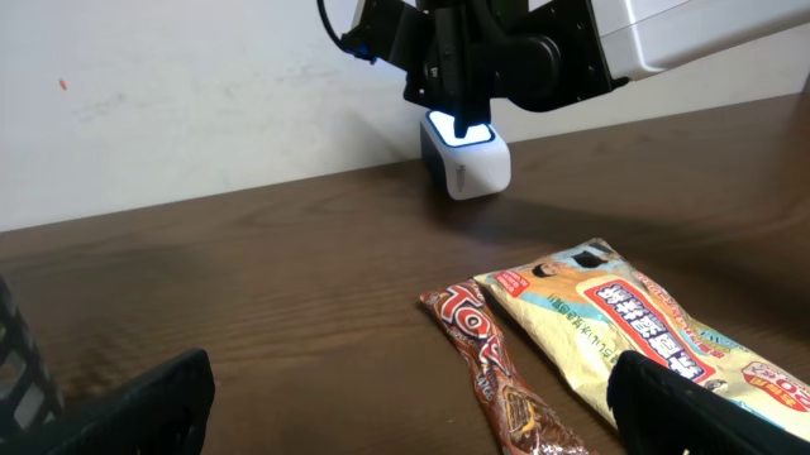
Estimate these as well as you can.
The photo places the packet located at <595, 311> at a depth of 0.282 metres.
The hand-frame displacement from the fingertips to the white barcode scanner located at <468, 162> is 0.072 metres right, 0.074 metres down and 0.407 metres forward.
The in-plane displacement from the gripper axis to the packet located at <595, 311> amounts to 0.129 metres right and 0.104 metres down.
